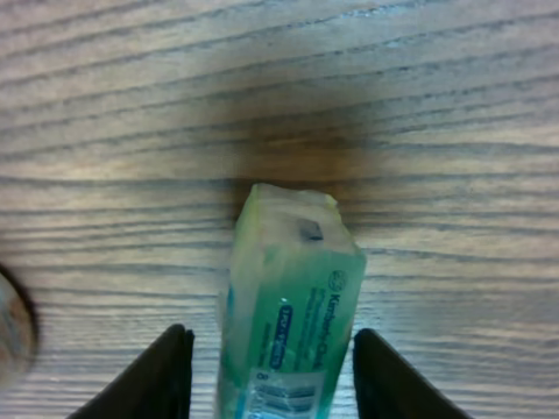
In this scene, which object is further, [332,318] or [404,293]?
[404,293]

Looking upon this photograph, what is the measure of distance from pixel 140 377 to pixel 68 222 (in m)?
0.084

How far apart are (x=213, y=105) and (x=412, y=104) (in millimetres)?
60

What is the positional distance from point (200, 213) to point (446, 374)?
0.104 metres

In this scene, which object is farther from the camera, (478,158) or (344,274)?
(478,158)

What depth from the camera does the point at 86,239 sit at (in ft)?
0.434

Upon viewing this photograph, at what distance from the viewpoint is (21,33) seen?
115 mm

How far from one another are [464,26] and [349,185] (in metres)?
0.055

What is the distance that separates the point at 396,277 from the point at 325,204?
3.7 centimetres

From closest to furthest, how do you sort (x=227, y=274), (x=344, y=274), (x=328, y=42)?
(x=344, y=274) < (x=328, y=42) < (x=227, y=274)

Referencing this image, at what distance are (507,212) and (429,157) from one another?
31 millimetres

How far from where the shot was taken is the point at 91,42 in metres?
0.114

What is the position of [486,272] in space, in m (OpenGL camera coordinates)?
(0.068, -0.021, -0.123)

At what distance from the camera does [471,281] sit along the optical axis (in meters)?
0.124

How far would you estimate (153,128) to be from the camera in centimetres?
12.0

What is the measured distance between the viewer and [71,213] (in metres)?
0.130

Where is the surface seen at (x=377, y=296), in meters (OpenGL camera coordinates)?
(0.034, -0.029, -0.128)

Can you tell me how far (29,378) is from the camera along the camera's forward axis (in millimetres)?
151

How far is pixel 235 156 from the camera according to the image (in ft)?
0.393

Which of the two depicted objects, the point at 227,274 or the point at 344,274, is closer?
the point at 344,274

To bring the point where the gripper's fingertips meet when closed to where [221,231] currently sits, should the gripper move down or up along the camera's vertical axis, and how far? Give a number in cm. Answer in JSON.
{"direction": "up", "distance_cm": 2.7}

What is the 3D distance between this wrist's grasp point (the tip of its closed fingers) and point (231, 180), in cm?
5.4

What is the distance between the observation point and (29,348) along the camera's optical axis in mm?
141

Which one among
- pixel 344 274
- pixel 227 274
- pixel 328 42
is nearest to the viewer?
pixel 344 274

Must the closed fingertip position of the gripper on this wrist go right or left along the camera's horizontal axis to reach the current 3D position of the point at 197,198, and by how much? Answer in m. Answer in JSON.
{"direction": "left", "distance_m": 0.028}

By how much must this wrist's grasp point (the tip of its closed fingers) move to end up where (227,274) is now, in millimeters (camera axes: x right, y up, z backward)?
(-19, 12, -36)

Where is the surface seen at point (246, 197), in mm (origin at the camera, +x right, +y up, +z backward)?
(-11, 4, -123)
